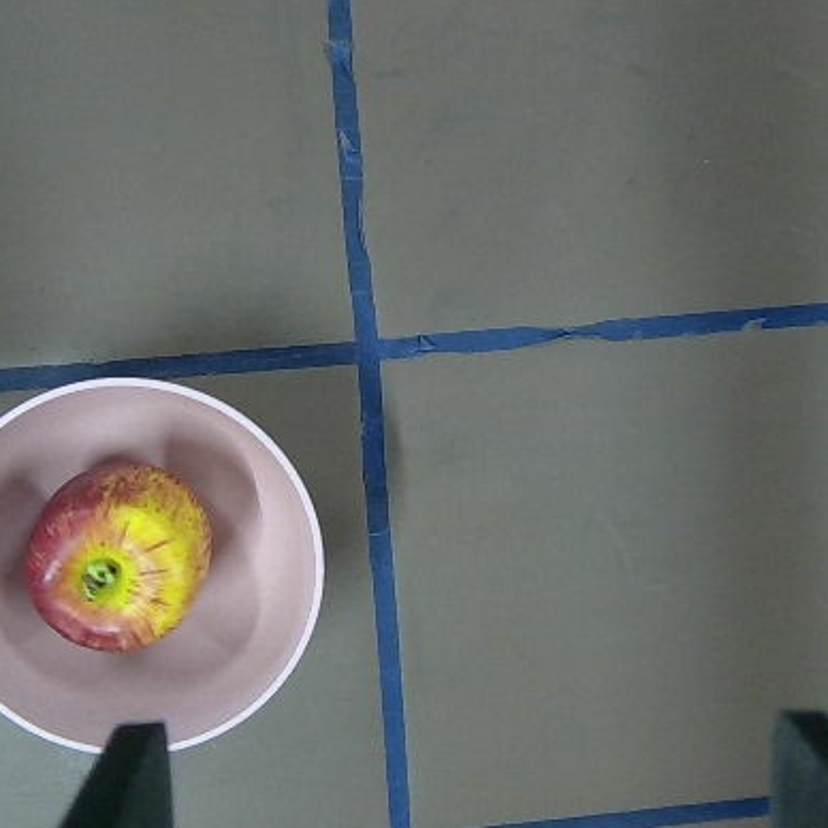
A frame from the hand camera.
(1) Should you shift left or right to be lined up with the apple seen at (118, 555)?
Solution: left
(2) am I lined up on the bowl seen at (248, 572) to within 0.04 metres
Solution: no
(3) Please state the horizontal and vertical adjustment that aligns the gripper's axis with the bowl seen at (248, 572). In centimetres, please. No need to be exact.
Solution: 8 centimetres to the left, 5 centimetres down
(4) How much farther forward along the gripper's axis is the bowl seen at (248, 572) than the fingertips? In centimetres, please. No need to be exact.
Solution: 28 centimetres
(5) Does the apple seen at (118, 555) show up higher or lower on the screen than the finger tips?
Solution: higher
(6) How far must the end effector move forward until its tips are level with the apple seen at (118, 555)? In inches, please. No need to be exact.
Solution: 9 inches
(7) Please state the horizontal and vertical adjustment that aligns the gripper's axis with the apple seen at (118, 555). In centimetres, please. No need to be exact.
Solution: 12 centimetres to the left, 3 centimetres down
